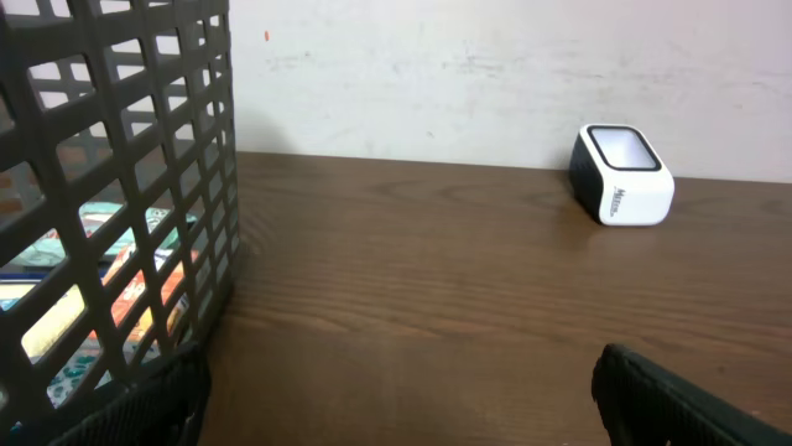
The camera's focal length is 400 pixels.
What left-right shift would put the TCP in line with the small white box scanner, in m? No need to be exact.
right 0.25
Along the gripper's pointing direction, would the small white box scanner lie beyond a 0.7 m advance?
No.
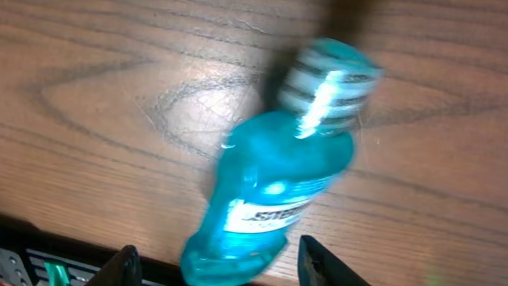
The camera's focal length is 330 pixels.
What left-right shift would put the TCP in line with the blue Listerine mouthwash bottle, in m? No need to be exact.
right 0.04
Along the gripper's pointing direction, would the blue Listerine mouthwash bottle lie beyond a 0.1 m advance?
No.
